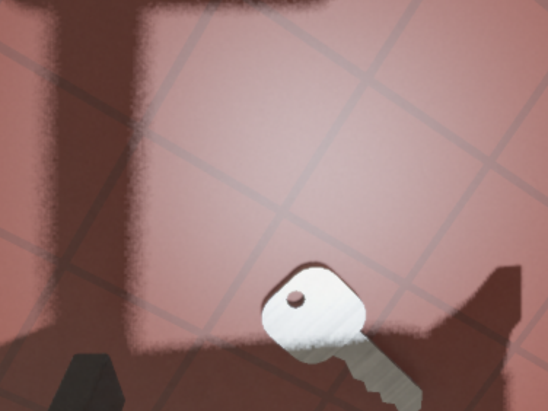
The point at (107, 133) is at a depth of 10.8 centimeters.
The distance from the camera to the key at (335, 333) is 11.6 centimeters.
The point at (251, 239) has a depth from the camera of 11.4 centimeters.
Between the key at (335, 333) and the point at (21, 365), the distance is 6.3 centimeters.
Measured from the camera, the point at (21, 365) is 11.9 centimeters away.
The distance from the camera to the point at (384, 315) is 11.9 centimeters.
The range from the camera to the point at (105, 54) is 10.5 centimeters.
